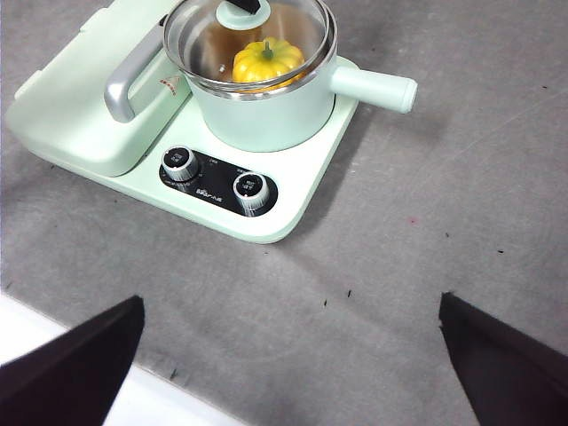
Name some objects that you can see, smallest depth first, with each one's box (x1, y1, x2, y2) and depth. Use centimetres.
- light green pot: [164, 3, 417, 152], 39.0 cm
- light green electric cooker: [6, 0, 416, 243], 39.6 cm
- yellow pumpkin: [233, 37, 305, 90], 42.1 cm
- glass pot lid: [164, 0, 329, 91], 44.6 cm

